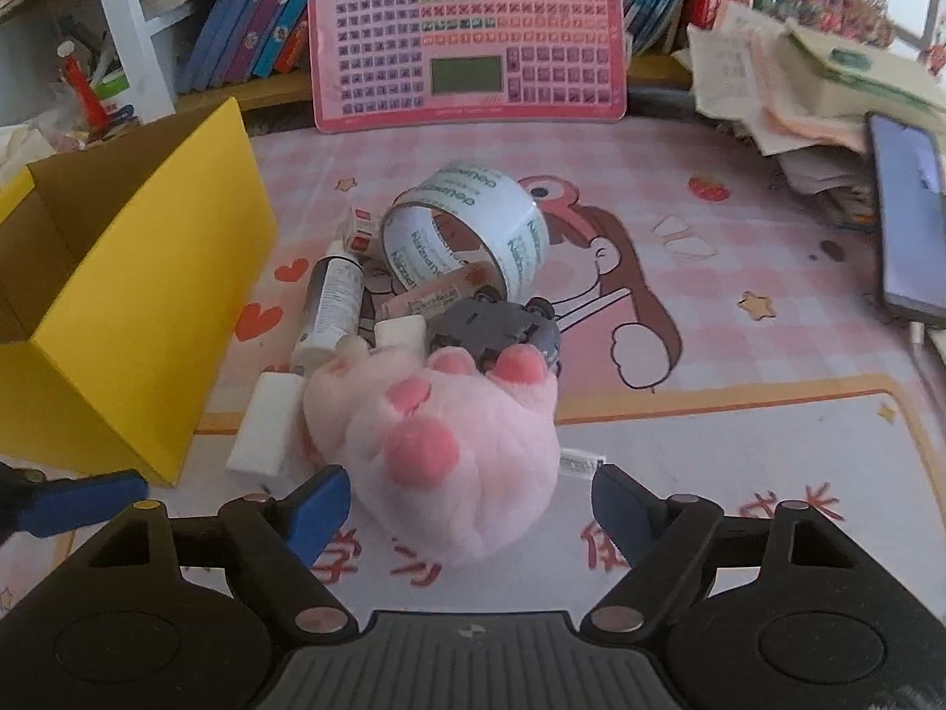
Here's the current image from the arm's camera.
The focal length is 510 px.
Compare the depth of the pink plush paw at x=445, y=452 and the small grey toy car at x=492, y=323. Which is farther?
small grey toy car
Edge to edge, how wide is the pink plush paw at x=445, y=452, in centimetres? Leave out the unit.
2.3
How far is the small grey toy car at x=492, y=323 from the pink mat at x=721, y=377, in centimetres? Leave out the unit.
13.4
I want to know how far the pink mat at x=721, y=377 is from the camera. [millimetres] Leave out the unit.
253
